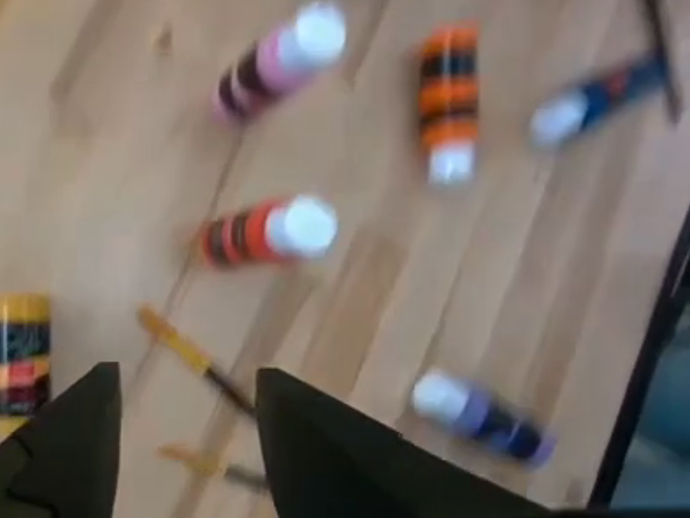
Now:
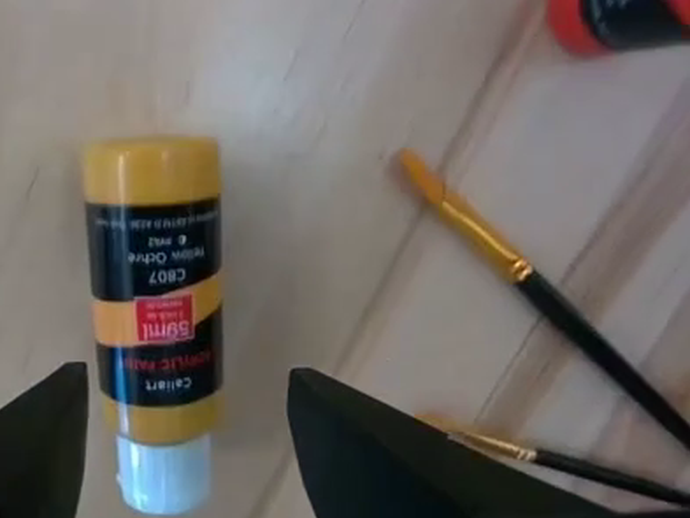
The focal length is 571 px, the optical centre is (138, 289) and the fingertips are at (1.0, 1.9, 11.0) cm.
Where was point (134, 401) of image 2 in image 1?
[5, 415]
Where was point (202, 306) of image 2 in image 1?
[39, 370]
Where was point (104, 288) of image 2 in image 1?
out of view
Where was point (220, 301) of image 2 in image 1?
[49, 371]
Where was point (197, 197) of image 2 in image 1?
[40, 318]
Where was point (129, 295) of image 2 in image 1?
[5, 362]
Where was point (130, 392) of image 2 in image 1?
[4, 409]
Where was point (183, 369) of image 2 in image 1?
[29, 399]
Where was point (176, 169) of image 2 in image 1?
[30, 305]
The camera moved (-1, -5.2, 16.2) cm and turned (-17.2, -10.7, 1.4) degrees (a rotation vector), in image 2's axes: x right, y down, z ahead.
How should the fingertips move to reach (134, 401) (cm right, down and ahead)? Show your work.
Match in image 1: (5, 415)
Lens distortion: small
Without the rotation = (5, 415) rotated by (17.2, 10.7, -1.4) degrees = (117, 242)
Shift in y = 242 - 401 = -159 px
Pixels from centre = 242 - 289 = -47 px
Depth = (focal length · move down - pixels from centre · move ahead) / shift = (571 · (-5.2) - (-47) · 16.2) / (-159) = (-2969.2 - (-761.4)) / (-159) = -2207.8 / (-159) = 13.9 cm
Right of the camera = (x - centre x) · depth / focal length = (134 - 138) · 13.9 / 571 = -0.1 cm
Down from the camera = (y - centre y) · depth / focal length = (401 - 289) · 13.9 / 571 = 2.7 cm
From the fingertips = (right, down, depth) - fingertips = (-0.1, 2.7, 13.9) - (1.0, 1.9, 11.0) = (-1.1, 0.8, 2.9) cm
Between the fingers? no
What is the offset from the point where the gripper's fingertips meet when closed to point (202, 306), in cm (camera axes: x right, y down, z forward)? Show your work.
Match in image 1: (39, 370)
Lens distortion: small
Without the rotation = (39, 370) rotated by (17.2, 10.7, -1.4) degrees = (147, 198)
Shift in y = 198 - 306 = -108 px
Pixels from centre = 198 - 289 = -91 px
Depth = (focal length · move down - pixels from centre · move ahead) / shift = (571 · (-5.2) - (-91) · 16.2) / (-108) = (-2969.2 - (-1474.2)) / (-108) = -1495 / (-108) = 13.8 cm
Right of the camera = (x - centre x) · depth / focal length = (202 - 138) · 13.8 / 571 = 1.5 cm
Down from the camera = (y - centre y) · depth / focal length = (306 - 289) · 13.8 / 571 = 0.4 cm
From the fingertips = (right, down, depth) - fingertips = (1.5, 0.4, 13.8) - (1.0, 1.9, 11.0) = (0.5, -1.5, 2.8) cm
Between the fingers? no
